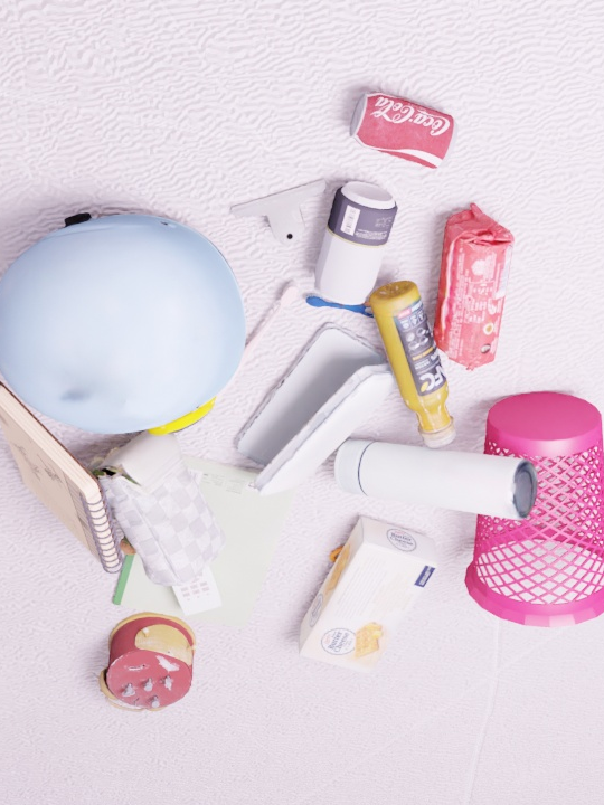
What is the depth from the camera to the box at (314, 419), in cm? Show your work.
Edges: (369, 343), (257, 490)
Physical size across the view ≈ 21.2 cm
Apparent size = √((369 - 257)² + (490 - 343)²) = 185 px
Focal length ≈ 1030 px
Depth = focal length × physical size / apparent size = 1030 × 21.2 / 185 = 118.0 cm
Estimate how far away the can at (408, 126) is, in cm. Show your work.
Edges: (354, 113), (450, 145)
Physical size across the view ≈ 9.9 cm
Apparent size = √((450 - 354)² + (145 - 113)²) = 101 px
Depth = focal length × physical size / apparent size = 1030 × 9.9 / 101 = 101.0 cm
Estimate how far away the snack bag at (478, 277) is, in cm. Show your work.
Edges: (477, 205), (455, 362)
Physical size across the view ≈ 16.8 cm
Apparent size = √((477 - 455)² + (362 - 205)²) = 159 px
Depth = focal length × physical size / apparent size = 1030 × 16.8 / 159 = 108.8 cm
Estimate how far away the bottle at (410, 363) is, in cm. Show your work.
Edges: (387, 283), (448, 443)
Physical size across the view ≈ 18.5 cm
Apparent size = √((448 - 387)² + (443 - 283)²) = 171 px
Depth = focal length × physical size / apparent size = 1030 × 18.5 / 171 = 111.4 cm
